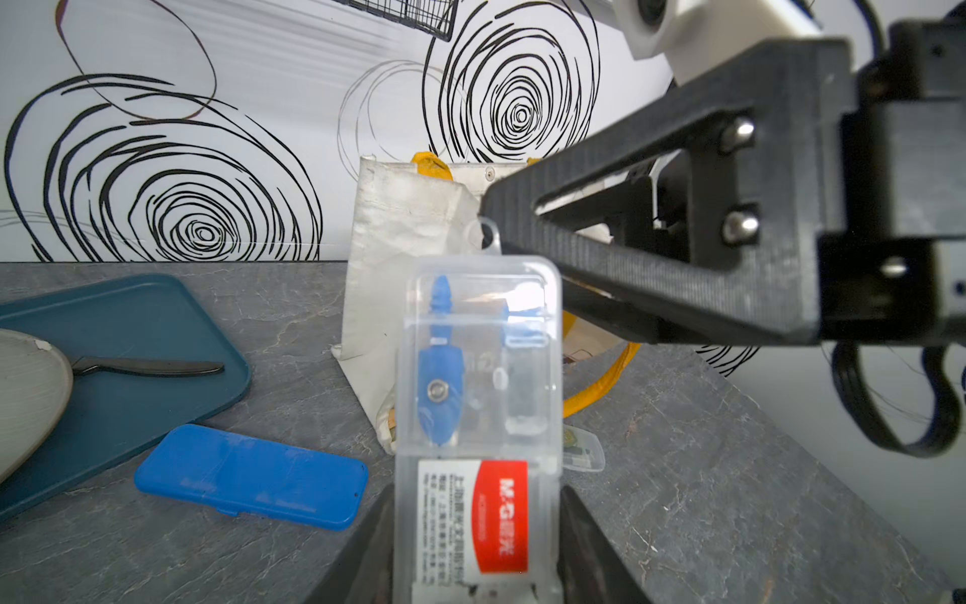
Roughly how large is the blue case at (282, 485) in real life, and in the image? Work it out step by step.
Physical size ≈ 15.9 cm
Opposite edges: (149, 456), (359, 502)
Apparent size = √((359 − 149)² + (502 − 456)²) = 215 px
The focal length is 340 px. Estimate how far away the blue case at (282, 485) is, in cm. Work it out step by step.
Depth = focal length × physical size / apparent size = 340 × 15.9 / 215 = 25.1 cm
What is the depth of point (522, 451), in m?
0.08
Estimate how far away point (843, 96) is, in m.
0.08
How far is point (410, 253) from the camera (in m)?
0.29
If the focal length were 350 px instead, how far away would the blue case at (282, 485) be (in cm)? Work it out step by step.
Depth = focal length × physical size / apparent size = 350 × 15.9 / 215 = 25.9 cm
